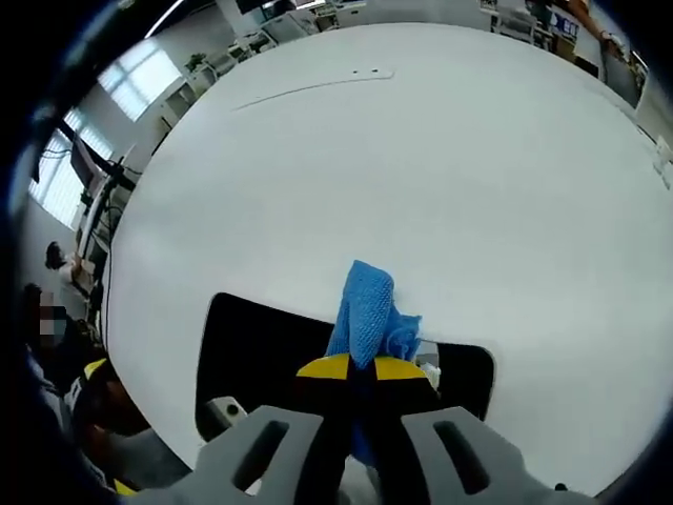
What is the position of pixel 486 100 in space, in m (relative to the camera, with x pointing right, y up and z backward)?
(0.179, 0.202, -0.189)

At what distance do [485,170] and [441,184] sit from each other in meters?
0.05

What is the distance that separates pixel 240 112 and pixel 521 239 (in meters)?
0.44

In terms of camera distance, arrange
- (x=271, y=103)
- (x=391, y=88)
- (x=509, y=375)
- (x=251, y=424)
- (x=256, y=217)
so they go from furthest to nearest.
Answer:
(x=271, y=103), (x=391, y=88), (x=256, y=217), (x=509, y=375), (x=251, y=424)

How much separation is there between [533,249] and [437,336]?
0.335 feet

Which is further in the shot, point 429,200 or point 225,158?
point 225,158

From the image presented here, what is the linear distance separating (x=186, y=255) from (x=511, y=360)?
314 mm

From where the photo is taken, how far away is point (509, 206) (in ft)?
0.47

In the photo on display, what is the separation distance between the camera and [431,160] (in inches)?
6.77

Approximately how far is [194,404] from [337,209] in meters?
0.23

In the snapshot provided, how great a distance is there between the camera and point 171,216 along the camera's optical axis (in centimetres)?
23.9

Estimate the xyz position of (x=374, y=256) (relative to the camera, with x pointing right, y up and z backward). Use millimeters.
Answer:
(19, 1, -153)

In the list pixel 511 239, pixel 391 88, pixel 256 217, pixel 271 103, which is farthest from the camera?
pixel 271 103

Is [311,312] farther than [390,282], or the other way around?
[311,312]

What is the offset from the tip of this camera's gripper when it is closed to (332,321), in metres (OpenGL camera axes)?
(-0.021, 0.013, -0.015)

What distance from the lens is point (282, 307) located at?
15.5 cm

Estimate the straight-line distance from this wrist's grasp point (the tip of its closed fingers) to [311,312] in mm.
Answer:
45

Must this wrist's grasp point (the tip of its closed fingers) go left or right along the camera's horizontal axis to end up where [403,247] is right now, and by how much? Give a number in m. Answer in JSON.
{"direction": "right", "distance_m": 0.028}

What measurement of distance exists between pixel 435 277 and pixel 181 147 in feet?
1.69

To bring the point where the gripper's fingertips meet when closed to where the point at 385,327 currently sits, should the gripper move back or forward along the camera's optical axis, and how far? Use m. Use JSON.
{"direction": "back", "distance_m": 0.023}

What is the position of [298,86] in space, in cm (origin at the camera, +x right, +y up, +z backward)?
(-8.2, 28.4, -28.2)

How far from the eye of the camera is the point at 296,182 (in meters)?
0.20

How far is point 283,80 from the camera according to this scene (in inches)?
12.37

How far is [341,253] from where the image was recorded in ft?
0.52

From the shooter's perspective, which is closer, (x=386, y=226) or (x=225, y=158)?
(x=386, y=226)

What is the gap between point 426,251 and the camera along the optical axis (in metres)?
0.15

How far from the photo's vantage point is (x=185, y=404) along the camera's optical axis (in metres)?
0.14
